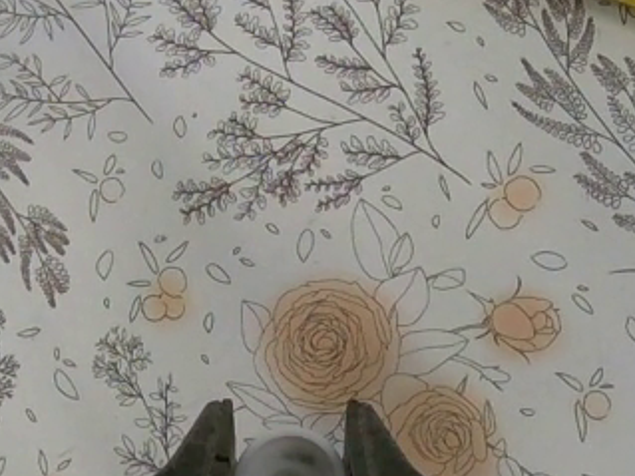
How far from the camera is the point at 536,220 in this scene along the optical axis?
0.754ft

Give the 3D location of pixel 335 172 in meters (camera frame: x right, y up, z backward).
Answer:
(0.005, 0.019, -0.241)

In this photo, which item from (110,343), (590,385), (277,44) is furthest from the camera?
(277,44)

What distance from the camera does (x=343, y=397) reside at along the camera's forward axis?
223 millimetres

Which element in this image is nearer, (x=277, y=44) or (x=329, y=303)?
(x=329, y=303)

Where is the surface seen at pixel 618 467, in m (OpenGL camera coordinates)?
(0.082, -0.062, -0.208)

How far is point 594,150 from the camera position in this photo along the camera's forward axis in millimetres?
233

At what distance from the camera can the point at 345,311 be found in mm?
229

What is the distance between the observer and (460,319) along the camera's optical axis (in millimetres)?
224

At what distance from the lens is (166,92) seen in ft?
0.839

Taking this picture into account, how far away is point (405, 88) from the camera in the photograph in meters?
0.246

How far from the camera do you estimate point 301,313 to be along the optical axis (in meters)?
0.231

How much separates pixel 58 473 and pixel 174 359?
0.048 meters

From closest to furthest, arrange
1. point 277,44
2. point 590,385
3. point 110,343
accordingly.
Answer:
point 590,385 < point 110,343 < point 277,44

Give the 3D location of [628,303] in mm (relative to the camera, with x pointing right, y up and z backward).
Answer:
(87, -19, -220)

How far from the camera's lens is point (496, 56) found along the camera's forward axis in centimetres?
24.5

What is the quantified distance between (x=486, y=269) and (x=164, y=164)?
105 millimetres

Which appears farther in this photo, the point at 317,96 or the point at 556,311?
the point at 317,96

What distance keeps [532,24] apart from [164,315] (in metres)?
0.143

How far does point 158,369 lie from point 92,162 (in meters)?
0.071

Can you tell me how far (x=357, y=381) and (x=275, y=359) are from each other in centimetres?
2.5

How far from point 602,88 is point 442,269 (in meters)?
0.072

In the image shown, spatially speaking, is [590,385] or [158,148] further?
[158,148]
